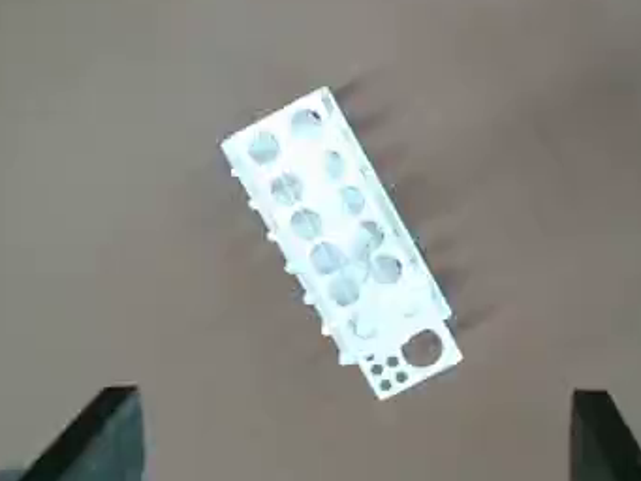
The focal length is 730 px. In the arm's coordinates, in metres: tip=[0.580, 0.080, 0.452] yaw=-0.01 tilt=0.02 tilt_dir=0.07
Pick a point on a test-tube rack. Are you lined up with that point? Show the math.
Test-tube rack: at (341, 245)
Going straight down, the gripper lands at: (387, 157)
Offset right in the image: about -0.032 m
Offset up in the image: about -0.052 m
Image right, in the arm's axes = (cos(yaw), sin(yaw)) = (cos(-0.01), sin(-0.01)) = (1.000, -0.010)
Image up, in the arm's axes = (-sin(yaw), cos(yaw)) = (0.010, 1.000)
Move = offset right * image right + offset up * image up = -0.032 * (1.000, -0.010) + (-0.052) * (0.010, 1.000) = (-0.033, -0.052) m
Goal = tip + move = (0.580, 0.080) + (-0.033, -0.052) = (0.547, 0.028) m
Distance to move = sqrt((-0.033)^2 + (-0.052)^2) = 0.062 m
Lined up (within 0.02 m)? 0.062 >= 0.02, so no
